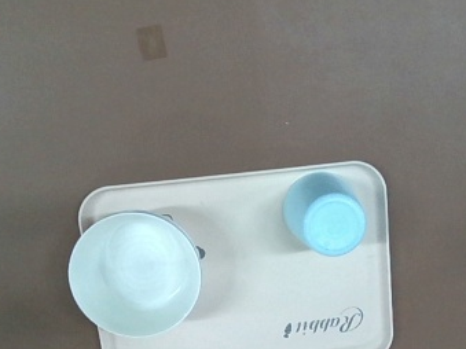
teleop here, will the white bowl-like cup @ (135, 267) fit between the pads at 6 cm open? no
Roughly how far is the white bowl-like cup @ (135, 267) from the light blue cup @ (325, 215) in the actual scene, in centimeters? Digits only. 19.6
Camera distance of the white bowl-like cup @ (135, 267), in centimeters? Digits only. 52.2
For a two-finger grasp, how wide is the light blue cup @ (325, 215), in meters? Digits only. 0.062
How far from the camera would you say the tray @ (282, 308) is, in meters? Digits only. 0.562
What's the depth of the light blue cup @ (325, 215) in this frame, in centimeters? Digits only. 46.1
